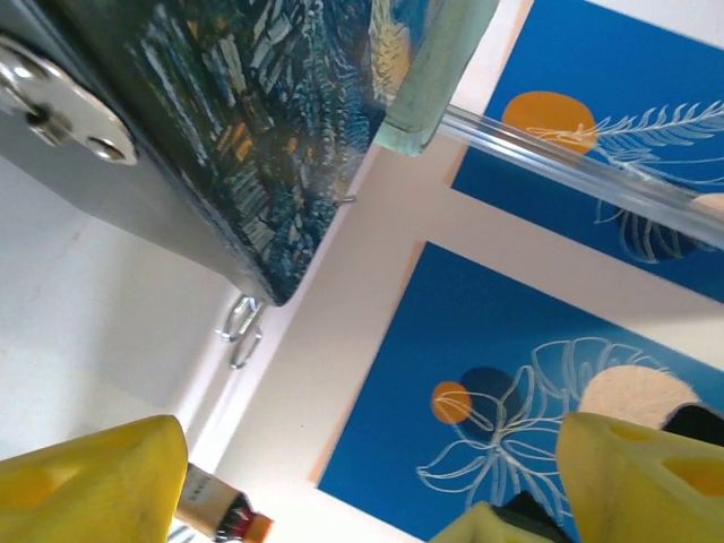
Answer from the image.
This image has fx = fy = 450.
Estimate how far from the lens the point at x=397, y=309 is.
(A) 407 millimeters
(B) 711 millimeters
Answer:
B
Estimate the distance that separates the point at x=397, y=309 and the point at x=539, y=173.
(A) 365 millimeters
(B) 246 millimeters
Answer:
A
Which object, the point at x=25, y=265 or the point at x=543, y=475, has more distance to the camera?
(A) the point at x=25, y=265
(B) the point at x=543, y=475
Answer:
B
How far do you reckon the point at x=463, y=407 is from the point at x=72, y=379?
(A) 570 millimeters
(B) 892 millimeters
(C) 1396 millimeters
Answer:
A
